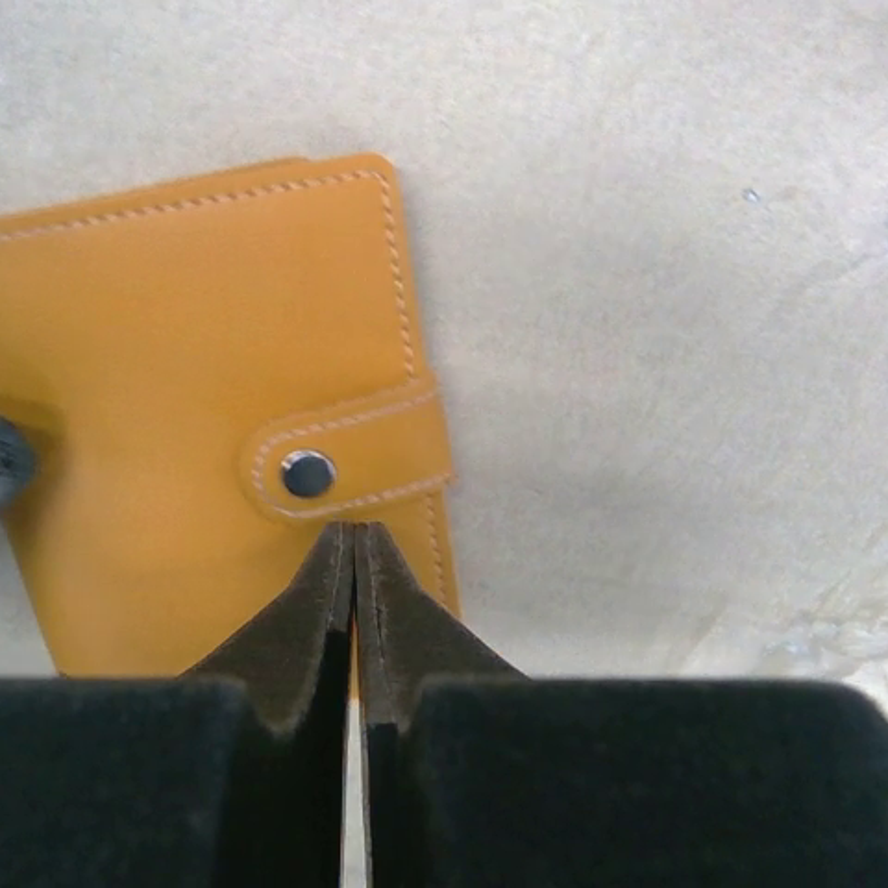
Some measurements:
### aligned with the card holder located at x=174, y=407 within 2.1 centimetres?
Nope

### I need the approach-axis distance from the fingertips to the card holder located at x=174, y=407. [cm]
Approximately 1.3 centimetres.

